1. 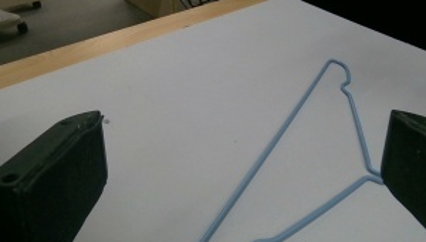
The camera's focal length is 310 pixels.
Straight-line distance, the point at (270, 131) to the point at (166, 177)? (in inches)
5
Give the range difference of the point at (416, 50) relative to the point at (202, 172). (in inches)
8
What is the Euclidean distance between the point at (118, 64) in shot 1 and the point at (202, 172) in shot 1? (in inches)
9
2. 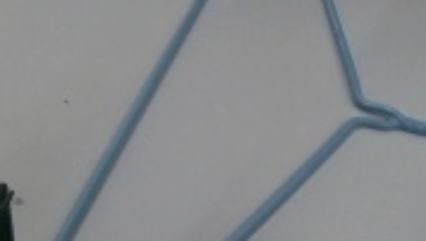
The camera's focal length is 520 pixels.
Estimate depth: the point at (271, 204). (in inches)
9
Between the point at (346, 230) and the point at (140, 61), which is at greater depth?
point at (140, 61)
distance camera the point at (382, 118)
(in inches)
10
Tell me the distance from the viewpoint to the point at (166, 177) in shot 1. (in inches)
12
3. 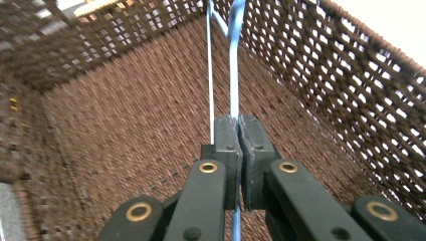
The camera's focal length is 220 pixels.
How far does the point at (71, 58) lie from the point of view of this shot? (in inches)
11
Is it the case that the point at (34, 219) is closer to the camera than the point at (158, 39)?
Yes
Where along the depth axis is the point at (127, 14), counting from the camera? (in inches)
10
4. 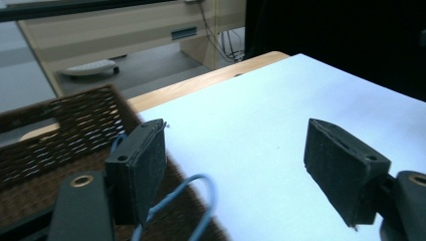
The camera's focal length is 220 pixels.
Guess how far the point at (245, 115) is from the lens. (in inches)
19
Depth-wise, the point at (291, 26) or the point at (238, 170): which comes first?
point at (238, 170)
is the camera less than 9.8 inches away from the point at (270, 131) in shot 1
No
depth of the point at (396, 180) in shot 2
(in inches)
9
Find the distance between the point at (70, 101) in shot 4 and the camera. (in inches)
13
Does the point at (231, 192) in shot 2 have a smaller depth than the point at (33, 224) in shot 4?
No
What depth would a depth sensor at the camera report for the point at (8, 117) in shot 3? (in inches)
8
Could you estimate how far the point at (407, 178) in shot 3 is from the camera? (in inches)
7
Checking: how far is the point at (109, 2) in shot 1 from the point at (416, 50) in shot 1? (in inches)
76
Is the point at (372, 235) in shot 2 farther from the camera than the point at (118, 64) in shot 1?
No
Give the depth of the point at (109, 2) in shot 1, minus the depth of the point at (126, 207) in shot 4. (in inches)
76
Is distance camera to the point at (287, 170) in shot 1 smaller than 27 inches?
Yes
